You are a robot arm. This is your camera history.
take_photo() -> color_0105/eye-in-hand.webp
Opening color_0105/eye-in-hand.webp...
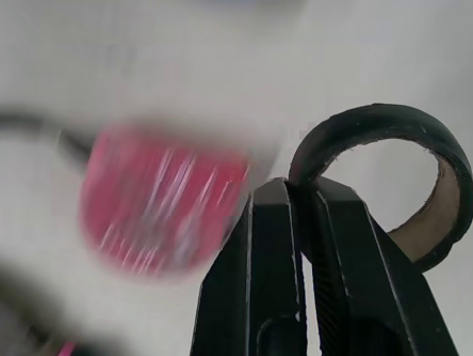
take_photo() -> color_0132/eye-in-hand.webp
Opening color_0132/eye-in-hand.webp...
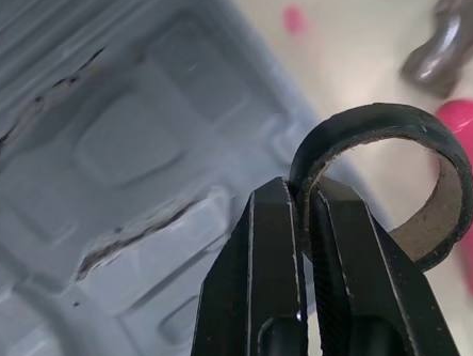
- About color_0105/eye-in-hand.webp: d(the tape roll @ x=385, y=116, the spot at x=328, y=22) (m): 0.09
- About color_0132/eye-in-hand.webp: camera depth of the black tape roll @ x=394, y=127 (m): 0.08
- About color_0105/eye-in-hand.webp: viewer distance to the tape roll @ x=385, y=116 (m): 0.08
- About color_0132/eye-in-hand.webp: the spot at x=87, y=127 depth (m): 0.14
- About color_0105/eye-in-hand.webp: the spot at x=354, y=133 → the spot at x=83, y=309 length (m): 0.17
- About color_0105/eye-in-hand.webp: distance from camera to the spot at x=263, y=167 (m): 0.17
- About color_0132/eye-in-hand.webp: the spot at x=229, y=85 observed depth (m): 0.14
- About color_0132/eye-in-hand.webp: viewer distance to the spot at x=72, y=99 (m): 0.14
